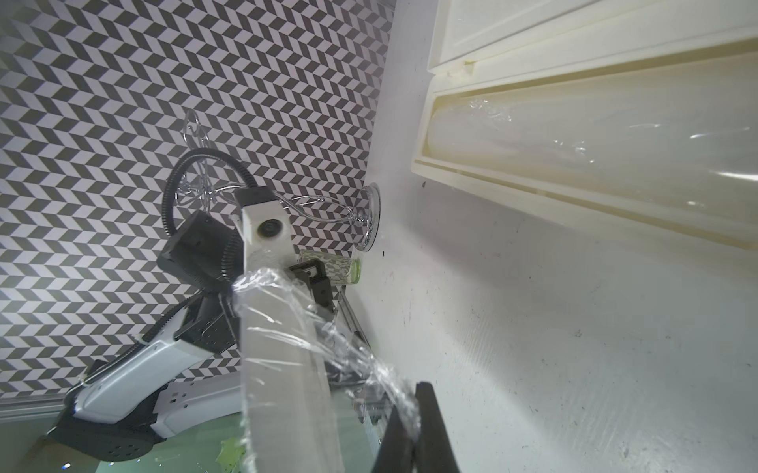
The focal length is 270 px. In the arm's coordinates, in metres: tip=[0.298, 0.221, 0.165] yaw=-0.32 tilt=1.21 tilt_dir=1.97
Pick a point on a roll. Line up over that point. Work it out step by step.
Roll: pixel (574, 135)
Where the gripper would land: (602, 370)
Offset right in the image ≈ 0.032 m (as if seen from straight overhead; perspective puts the point's pixel left of the landing spot)
Offset up in the image ≈ 0.122 m
Image right, in the arm's axes = (cos(yaw), sin(yaw)) = (cos(-0.32), sin(-0.32)) = (0.949, -0.315)
Image up, in the arm's axes = (-sin(yaw), cos(yaw)) = (0.315, 0.949)
Move = offset right * image right + offset up * image up = 0.032 * (0.949, -0.315) + 0.122 * (0.315, 0.949) = (0.069, 0.106) m
New position = tip + move = (0.298, 0.221) + (0.069, 0.106) = (0.367, 0.327) m
Length of the move = sqrt(0.069^2 + 0.106^2) = 0.126 m
Already lined up (within 0.02 m)? 0.126 >= 0.02, so no
